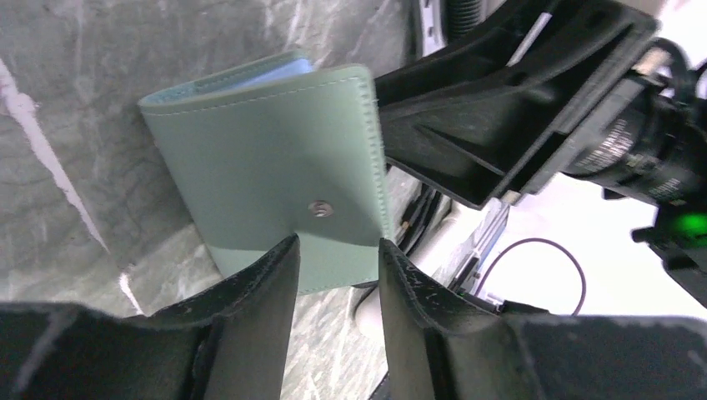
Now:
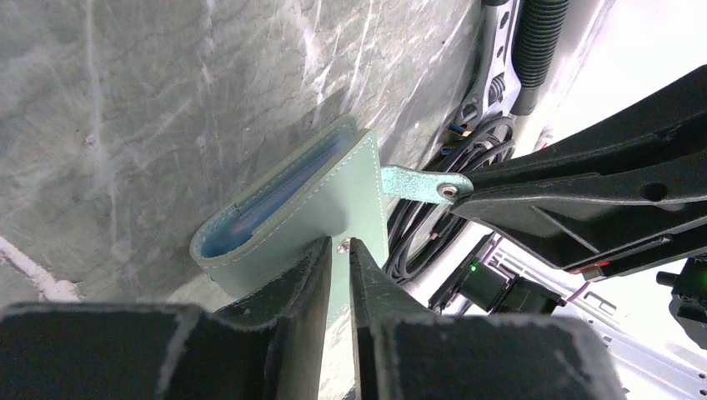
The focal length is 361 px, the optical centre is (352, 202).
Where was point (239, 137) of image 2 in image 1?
[197, 17]
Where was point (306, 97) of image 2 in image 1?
[256, 6]
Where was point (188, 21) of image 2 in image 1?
out of view
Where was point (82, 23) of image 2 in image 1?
out of view
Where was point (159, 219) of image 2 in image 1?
[122, 70]
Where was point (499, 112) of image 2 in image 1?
hidden
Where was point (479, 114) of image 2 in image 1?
hidden
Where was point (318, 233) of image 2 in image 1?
[274, 128]
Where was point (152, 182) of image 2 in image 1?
[117, 26]
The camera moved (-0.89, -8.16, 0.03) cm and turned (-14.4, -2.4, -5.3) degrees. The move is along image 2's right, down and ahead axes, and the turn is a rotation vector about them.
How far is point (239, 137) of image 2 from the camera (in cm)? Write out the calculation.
Match in image 1: (197, 17)
Lens distortion: small
With the camera's turn undone = (197, 17) rotated by (14.4, 2.4, 5.3) degrees = (212, -129)
Shift in y = -129 − 137 = -266 px
Pixels from centre = -129 − 202 = -331 px
Depth = (focal length × move down − pixels from centre × move ahead) / shift = (361 × (-8.16) − (-331) × 0.03) / (-266) = (-2945.76 − (-9.93)) / (-266) = -2935.83 / (-266) = 11.0 cm
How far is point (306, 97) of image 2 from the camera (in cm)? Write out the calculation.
Match in image 1: (256, 6)
Lens distortion: small
With the camera's turn undone = (256, 6) rotated by (14.4, 2.4, 5.3) degrees = (281, -140)
Shift in y = -140 − 97 = -237 px
Pixels from centre = -140 − 202 = -342 px
Depth = (focal length × move down − pixels from centre × move ahead) / shift = (361 × (-8.16) − (-342) × 0.03) / (-237) = (-2945.76 − (-10.26)) / (-237) = -2935.5 / (-237) = 12.4 cm
